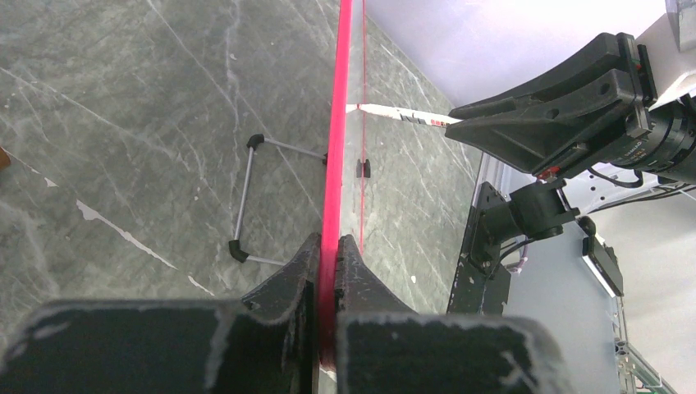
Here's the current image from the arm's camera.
foreground pick, the surface at <109, 112> vs the surface at <670, 218> ... surface at <109, 112>
depth reading for the surface at <375, 256> (inches) ... 19
the surface at <644, 365> depth from viewpoint (inches) ... 32
